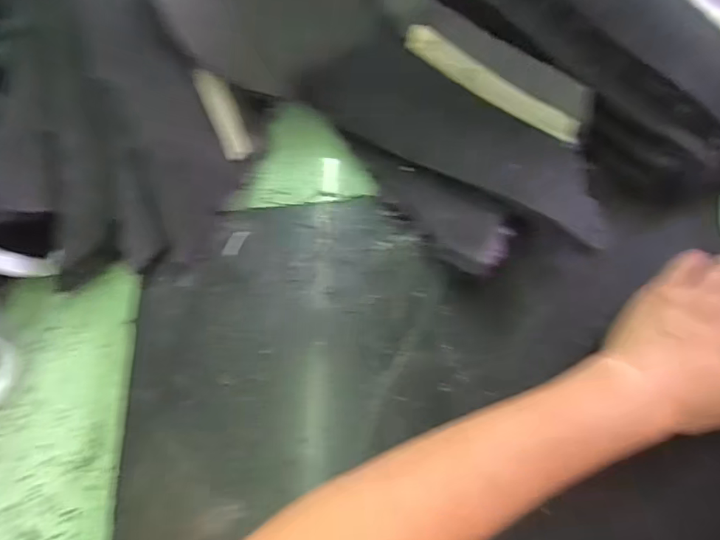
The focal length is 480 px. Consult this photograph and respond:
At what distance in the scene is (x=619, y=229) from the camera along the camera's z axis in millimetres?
378

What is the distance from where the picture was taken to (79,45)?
1.288 ft

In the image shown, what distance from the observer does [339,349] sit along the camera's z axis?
0.360 metres

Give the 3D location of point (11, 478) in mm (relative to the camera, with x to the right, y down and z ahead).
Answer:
(-260, 155, 357)

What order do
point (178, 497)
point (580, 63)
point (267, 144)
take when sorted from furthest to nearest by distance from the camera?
point (267, 144) → point (580, 63) → point (178, 497)

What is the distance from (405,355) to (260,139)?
0.843 ft

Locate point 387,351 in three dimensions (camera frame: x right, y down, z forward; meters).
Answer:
(0.021, 0.061, 0.355)

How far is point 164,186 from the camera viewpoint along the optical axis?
396 millimetres

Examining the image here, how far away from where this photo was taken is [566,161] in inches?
14.77

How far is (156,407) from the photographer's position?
348 millimetres

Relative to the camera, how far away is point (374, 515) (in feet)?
0.731

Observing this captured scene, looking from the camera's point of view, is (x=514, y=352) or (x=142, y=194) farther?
(x=142, y=194)

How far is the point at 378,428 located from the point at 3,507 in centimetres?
28.1

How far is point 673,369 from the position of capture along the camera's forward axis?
27.8cm

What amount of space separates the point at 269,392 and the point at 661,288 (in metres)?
0.283

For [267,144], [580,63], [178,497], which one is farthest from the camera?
[267,144]

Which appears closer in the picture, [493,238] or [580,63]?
[493,238]

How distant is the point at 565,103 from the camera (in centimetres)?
38.1

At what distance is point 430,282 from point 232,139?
0.706 ft

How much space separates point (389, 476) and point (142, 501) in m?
0.191

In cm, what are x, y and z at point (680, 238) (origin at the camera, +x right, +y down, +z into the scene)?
(24.3, -2.4, 36.3)

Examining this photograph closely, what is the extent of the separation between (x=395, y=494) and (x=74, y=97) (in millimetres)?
394
